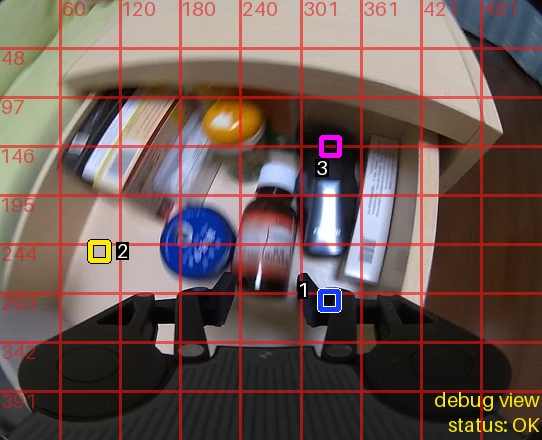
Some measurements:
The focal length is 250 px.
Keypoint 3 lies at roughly 205 mm from the camera.
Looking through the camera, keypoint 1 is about 96 mm away.
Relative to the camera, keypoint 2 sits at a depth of 233 mm.
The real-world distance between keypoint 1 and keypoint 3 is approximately 145 mm.
